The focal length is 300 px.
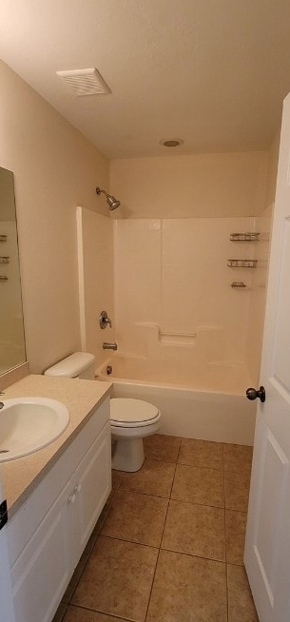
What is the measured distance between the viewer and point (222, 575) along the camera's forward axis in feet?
4.40

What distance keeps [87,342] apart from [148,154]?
1.76m

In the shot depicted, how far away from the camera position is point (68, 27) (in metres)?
1.20

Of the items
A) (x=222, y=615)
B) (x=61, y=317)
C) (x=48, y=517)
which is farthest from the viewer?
(x=61, y=317)

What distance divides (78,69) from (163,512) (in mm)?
2326

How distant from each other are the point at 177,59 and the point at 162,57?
7cm

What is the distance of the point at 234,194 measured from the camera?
2.70 metres

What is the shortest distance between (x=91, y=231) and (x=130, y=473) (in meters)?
1.80

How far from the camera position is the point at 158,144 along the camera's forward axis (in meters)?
2.47

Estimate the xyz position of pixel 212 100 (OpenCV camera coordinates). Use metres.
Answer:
(0.39, -1.21, 1.75)

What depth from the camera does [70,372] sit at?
188 centimetres

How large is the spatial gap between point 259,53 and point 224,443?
237 centimetres

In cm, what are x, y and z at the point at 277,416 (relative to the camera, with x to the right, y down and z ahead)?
(45, 36, 101)

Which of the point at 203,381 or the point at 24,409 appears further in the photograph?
the point at 203,381

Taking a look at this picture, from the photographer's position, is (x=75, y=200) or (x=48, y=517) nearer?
(x=48, y=517)

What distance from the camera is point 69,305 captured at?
7.14 ft

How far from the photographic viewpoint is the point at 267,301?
1135mm

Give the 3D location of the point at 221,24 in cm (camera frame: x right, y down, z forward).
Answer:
(29, -111, 118)

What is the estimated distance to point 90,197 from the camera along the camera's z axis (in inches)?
97.4

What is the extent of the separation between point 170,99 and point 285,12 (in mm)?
738

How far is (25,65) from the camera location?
1432 millimetres

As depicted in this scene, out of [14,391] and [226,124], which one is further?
[226,124]

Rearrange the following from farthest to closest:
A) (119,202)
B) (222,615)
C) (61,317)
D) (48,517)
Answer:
(119,202), (61,317), (222,615), (48,517)
